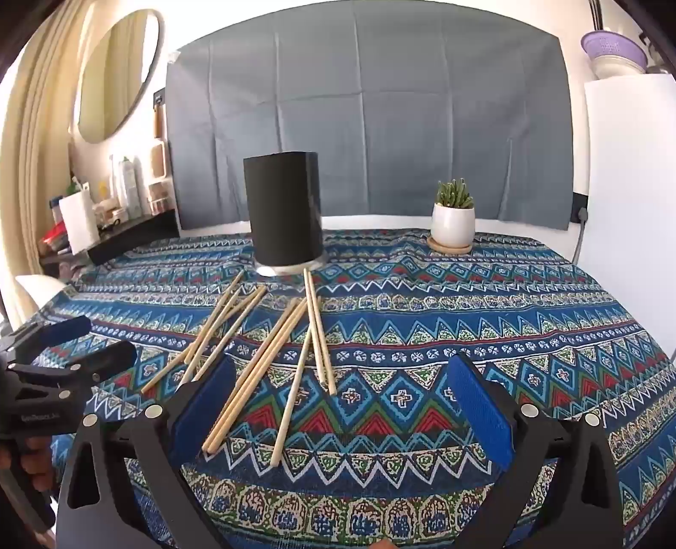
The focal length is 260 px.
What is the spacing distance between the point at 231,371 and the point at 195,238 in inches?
23.10

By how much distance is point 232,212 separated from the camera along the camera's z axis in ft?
2.22

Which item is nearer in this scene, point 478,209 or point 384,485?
point 384,485

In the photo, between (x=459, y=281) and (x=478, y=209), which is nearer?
(x=459, y=281)

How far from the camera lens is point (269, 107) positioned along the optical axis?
54.2cm

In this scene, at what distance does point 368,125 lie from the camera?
53.4 centimetres

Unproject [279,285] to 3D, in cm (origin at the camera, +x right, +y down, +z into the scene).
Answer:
(-7.3, 1.3, 32.2)

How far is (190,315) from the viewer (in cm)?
26.7

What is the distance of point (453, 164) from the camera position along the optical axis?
539 mm

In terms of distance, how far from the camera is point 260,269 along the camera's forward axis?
365 mm

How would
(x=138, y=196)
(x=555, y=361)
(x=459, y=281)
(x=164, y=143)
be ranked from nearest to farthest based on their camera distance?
(x=555, y=361) → (x=459, y=281) → (x=164, y=143) → (x=138, y=196)

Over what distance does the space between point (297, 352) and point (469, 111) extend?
0.63 m

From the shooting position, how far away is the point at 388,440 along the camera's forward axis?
0.427 ft

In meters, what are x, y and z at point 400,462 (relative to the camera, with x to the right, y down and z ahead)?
(0.035, 0.104, 0.115)

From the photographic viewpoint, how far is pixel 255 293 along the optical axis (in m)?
0.30

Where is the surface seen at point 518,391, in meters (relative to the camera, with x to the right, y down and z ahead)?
(0.134, 0.085, 0.146)

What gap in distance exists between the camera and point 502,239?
46.5cm

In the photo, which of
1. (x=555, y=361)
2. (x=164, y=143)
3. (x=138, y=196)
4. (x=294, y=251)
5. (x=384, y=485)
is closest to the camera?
(x=384, y=485)

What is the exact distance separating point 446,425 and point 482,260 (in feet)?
1.01

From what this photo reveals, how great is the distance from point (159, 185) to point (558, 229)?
1.19 m

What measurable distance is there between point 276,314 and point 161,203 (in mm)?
674

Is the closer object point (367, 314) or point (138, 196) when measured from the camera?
point (367, 314)

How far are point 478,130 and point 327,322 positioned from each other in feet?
1.89
